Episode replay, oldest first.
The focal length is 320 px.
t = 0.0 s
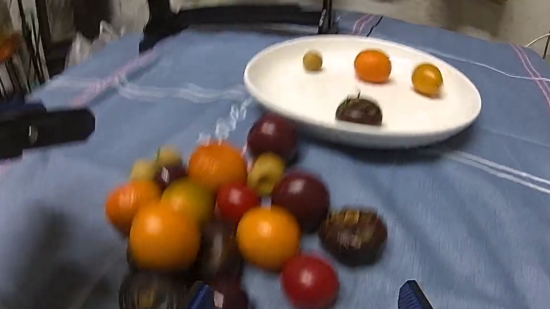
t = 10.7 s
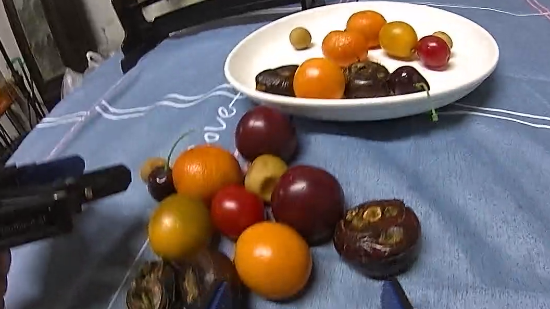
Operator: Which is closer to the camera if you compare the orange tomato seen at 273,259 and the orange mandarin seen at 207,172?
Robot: orange tomato
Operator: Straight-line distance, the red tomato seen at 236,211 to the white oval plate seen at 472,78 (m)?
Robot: 0.172
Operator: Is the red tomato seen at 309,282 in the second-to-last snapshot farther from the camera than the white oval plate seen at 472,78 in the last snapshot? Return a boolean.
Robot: False
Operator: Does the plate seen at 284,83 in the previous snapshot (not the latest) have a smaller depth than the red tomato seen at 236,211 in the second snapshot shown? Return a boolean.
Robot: False
